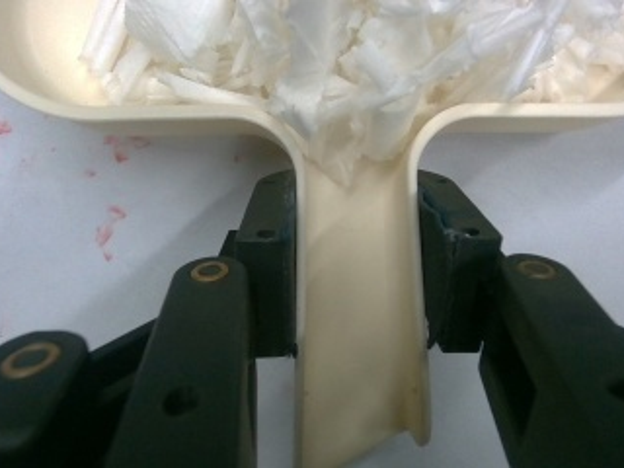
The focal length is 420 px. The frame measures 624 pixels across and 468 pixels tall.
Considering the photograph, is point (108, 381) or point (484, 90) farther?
point (484, 90)

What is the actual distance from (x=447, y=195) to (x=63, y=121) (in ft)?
0.350

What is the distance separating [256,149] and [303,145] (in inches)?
1.14

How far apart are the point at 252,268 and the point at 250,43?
53 mm

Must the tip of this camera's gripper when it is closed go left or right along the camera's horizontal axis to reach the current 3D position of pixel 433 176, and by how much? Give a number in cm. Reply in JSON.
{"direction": "right", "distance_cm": 1.8}

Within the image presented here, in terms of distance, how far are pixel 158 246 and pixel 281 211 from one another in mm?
56

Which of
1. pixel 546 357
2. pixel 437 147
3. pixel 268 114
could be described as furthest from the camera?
pixel 437 147

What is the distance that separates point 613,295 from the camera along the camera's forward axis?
0.117m

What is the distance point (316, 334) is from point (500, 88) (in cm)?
6.9

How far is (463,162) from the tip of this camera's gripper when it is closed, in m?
0.038

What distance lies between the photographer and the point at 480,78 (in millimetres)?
93

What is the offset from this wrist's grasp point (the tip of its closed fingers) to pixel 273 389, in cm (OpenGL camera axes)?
(-2.0, -4.8, -1.1)

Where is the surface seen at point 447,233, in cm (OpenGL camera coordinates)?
(2.4, 0.0, -7.4)

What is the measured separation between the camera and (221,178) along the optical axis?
0.394 ft

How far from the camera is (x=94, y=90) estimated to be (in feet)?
0.341

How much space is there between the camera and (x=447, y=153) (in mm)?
116

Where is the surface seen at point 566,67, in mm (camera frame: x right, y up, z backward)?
(61, 40, -98)

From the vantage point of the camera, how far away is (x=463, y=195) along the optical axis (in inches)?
3.35

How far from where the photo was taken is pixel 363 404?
9.3 centimetres

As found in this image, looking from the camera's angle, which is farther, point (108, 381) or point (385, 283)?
point (385, 283)

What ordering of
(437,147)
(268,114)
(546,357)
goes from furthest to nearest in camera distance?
(437,147) → (268,114) → (546,357)

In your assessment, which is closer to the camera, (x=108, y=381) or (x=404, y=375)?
(x=108, y=381)

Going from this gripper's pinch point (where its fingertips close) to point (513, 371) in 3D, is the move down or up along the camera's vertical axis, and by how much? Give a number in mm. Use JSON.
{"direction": "down", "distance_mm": 26}

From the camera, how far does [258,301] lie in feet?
0.244

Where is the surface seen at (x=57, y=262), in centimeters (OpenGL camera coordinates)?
(-7.1, -0.8, -12.1)

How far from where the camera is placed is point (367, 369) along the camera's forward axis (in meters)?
0.094

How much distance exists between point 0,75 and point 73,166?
3.3 centimetres
